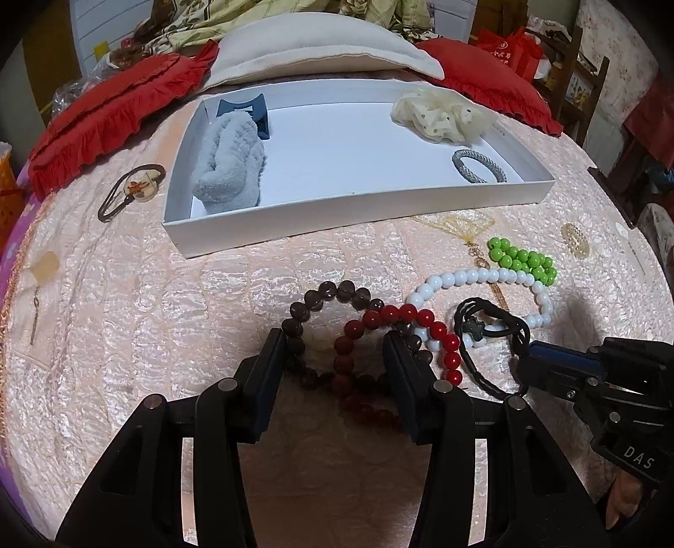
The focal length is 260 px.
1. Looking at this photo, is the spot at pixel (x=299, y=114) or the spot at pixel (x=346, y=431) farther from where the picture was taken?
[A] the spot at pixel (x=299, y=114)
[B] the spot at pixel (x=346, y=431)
A
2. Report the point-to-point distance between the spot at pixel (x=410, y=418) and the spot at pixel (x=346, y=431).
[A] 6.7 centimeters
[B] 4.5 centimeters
B
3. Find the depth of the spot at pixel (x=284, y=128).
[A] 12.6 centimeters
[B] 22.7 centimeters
B
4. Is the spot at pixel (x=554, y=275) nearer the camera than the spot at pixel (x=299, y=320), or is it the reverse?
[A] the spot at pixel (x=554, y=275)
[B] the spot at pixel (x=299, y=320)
B
